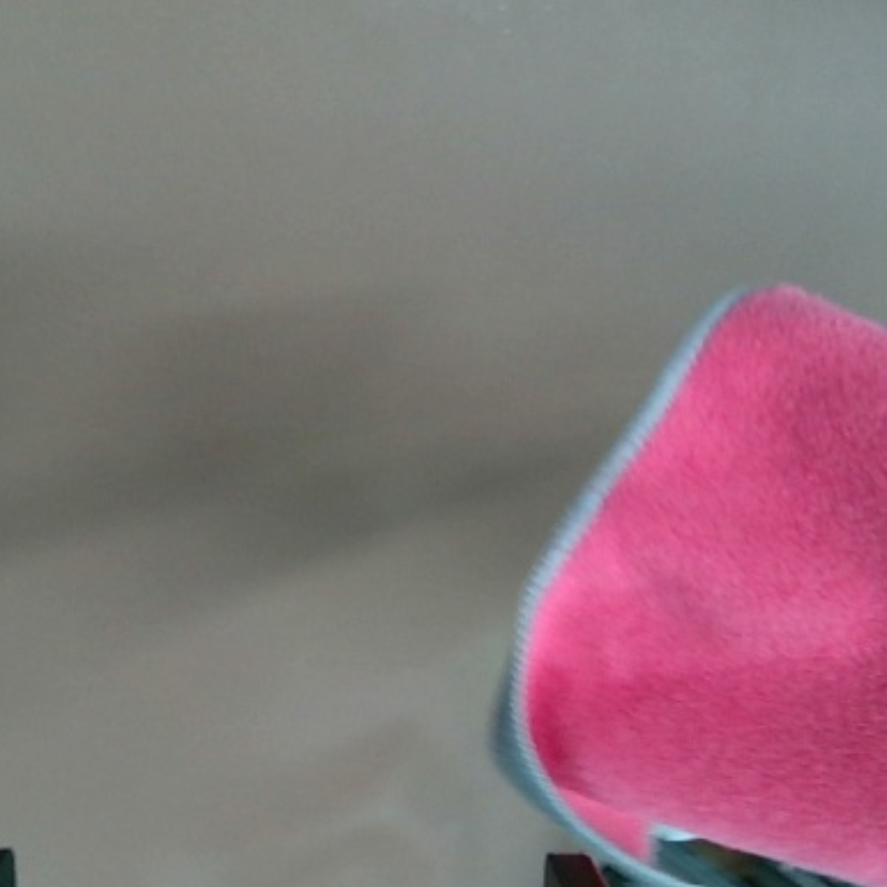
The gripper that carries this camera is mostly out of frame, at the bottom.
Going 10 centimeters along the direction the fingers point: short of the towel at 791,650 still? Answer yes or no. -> no
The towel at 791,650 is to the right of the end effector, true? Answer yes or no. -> yes
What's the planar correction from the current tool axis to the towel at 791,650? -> right by 12.2 centimeters and up by 2.8 centimeters
